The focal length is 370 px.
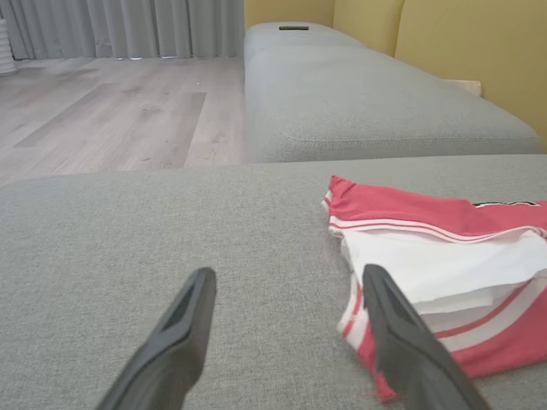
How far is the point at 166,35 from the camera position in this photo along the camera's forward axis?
11.772 feet

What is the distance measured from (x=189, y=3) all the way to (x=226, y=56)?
52.5 centimetres

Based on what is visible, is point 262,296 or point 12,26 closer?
point 262,296

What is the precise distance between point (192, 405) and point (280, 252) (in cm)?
13.5

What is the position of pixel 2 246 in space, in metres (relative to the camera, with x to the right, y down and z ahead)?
(-0.232, 0.035, 0.318)

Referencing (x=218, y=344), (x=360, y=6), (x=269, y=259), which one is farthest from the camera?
(x=360, y=6)

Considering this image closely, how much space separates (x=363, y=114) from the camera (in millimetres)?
728

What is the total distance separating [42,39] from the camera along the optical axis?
11.537 feet

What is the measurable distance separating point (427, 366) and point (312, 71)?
103.8cm

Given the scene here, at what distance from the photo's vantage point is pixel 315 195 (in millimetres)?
375

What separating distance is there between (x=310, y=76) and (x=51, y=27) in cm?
348.4

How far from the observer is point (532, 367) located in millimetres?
201

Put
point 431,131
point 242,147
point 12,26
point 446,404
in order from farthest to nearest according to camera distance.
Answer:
point 12,26 > point 242,147 > point 431,131 > point 446,404

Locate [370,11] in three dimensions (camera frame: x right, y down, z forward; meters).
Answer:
(0.482, -0.963, 1.925)

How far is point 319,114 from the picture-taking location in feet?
2.404

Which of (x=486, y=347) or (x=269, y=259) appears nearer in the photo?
(x=486, y=347)

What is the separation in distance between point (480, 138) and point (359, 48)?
97.6 cm

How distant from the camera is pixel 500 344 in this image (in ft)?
0.684

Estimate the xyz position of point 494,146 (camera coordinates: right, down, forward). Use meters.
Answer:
(0.416, -0.111, 0.695)

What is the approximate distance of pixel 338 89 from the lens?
2.832ft

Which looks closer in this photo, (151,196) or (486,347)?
(486,347)

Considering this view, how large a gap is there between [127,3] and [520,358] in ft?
13.082

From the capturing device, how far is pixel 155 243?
308 mm
